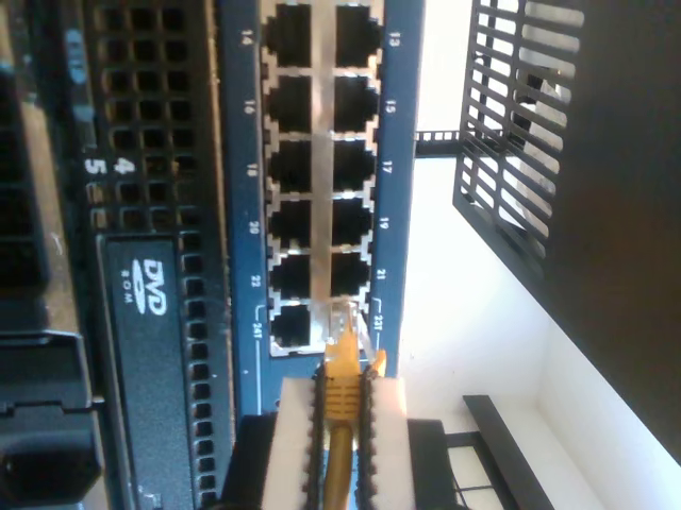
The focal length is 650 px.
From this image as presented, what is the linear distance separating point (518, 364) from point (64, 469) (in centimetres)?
422.1

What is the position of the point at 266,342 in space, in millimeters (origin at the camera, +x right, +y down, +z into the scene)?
(-21, 23, 168)

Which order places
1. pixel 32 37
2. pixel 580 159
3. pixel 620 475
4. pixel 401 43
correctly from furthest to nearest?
pixel 620 475 > pixel 580 159 > pixel 401 43 > pixel 32 37

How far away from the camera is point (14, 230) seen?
13.1 centimetres

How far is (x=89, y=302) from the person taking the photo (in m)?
0.145

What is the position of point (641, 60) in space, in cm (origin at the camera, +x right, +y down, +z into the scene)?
(14.4, -9.5, 32.1)

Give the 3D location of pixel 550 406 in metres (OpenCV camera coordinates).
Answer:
(1.370, 1.044, 4.419)

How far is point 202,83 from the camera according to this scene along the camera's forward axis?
0.129 meters

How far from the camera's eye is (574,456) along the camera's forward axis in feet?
13.888

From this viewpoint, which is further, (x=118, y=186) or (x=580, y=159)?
(x=580, y=159)

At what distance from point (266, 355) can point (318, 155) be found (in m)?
0.055

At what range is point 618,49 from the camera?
340mm

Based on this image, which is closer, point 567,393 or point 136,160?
point 136,160

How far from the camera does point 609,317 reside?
0.359 metres

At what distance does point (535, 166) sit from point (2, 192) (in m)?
0.372

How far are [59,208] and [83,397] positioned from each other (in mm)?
47

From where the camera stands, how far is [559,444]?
4414mm

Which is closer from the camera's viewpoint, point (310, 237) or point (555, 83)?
point (310, 237)

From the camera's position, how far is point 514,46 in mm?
472

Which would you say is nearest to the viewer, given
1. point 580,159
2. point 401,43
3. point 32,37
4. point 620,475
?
point 32,37

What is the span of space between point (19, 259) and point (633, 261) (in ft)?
0.967

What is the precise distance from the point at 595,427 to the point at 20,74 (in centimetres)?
419.4

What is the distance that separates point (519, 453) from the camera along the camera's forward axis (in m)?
4.425
